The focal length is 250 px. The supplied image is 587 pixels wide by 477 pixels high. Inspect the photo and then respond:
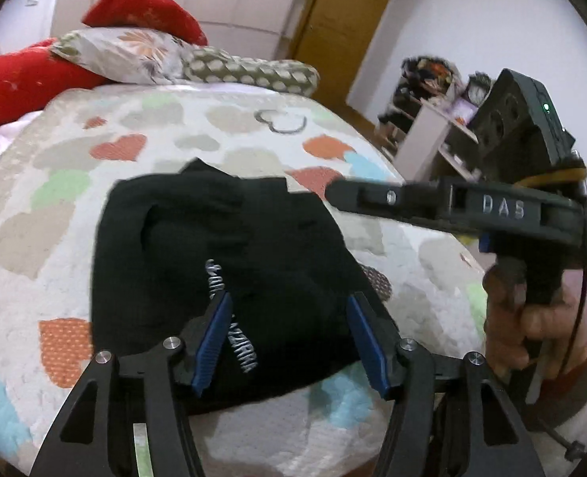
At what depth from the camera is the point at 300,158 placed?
1.215 ft

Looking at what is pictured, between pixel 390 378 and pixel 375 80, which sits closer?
pixel 390 378

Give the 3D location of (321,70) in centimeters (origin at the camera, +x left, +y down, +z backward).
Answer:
(-34.6, -203.0, -244.6)

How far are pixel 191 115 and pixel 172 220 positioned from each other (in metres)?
0.31

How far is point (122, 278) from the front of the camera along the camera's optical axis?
0.13 m

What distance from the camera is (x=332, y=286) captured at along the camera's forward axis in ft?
0.63

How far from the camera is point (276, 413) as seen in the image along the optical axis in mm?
132

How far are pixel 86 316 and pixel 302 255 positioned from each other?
0.18 metres

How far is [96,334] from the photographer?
10.9 centimetres

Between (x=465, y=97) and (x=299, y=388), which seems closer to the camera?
(x=299, y=388)

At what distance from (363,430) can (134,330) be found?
17.3 centimetres

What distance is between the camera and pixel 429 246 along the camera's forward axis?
1.039 feet

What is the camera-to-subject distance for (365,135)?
2.45m

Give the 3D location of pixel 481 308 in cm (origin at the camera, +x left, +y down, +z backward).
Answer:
(-27.0, 10.0, -26.3)

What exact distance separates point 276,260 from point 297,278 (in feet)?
0.07

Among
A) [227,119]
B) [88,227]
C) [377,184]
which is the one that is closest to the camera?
[377,184]

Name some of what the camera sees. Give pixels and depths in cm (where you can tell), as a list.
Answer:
- heart-patterned bedspread (93, 169): 22.6 cm
- black pants (220, 265): 16.5 cm
- wooden door (343, 22)

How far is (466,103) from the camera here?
1.33 m
